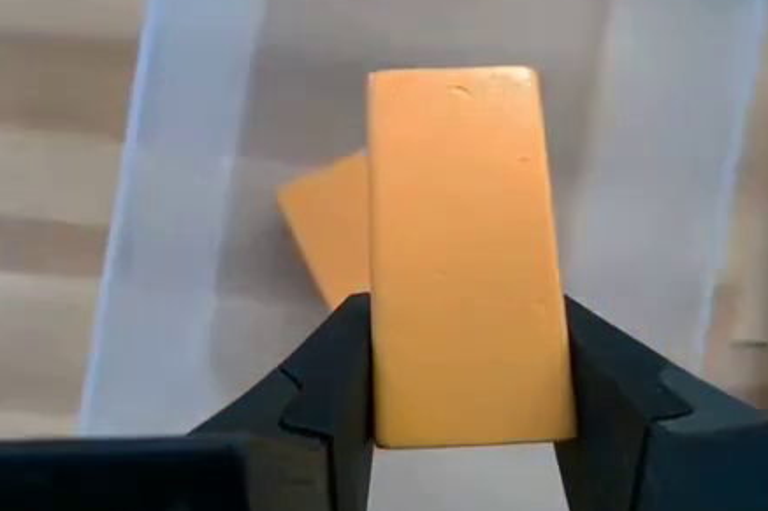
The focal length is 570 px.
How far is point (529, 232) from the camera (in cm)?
8.7
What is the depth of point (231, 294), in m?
0.182
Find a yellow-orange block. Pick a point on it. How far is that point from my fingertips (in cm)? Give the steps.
Where the fingertips would meet: at (455, 319), depth ≈ 10.9 cm
Yellow-orange block: at (473, 387), depth ≈ 8.2 cm
Forward = object depth - fingertip depth = 8.2 - 10.9 = -2.7 cm
Right of the fingertips ≈ 0.0 cm
Down from the fingertips ≈ 0.5 cm
Straight-line distance = sqrt(forward^2 + right^2 + down^2) = sqrt((-2.7)^2 + 0.0^2 + 0.5^2) = 2.7 cm
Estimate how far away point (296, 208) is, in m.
0.164
